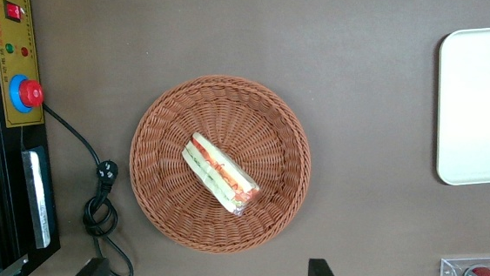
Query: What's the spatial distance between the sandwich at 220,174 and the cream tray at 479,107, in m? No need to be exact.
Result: Roughly 0.47 metres
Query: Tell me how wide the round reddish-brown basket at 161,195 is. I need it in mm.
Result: Roughly 290 millimetres
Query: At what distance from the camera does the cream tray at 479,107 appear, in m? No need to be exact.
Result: Roughly 0.58 metres
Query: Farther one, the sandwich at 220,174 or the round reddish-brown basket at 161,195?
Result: The round reddish-brown basket
